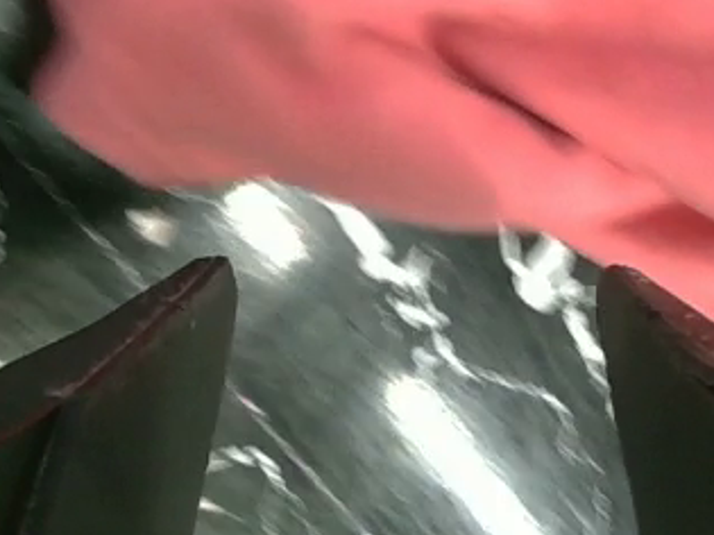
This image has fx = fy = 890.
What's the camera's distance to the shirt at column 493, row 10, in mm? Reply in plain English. The depth of the shirt at column 493, row 10 is 156 mm.
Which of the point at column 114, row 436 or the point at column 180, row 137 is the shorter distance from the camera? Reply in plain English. In this photo, of the point at column 114, row 436 and the point at column 180, row 137, the one closer to the camera is the point at column 114, row 436.
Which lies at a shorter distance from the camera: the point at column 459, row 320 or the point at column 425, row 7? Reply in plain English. Looking at the point at column 459, row 320 and the point at column 425, row 7, what sits nearer the lens is the point at column 425, row 7.
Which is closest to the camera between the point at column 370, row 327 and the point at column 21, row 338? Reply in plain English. Of the point at column 370, row 327 and the point at column 21, row 338, the one in front from the camera's view is the point at column 21, row 338.
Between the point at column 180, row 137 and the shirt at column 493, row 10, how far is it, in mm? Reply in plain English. The segment joining the shirt at column 493, row 10 and the point at column 180, row 137 has a length of 60 mm.
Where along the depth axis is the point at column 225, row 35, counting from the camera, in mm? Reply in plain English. The distance from the camera to the point at column 225, row 35 is 137 mm.
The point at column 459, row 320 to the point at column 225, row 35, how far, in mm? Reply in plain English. The vector from the point at column 459, row 320 to the point at column 225, row 35 has a length of 104 mm.
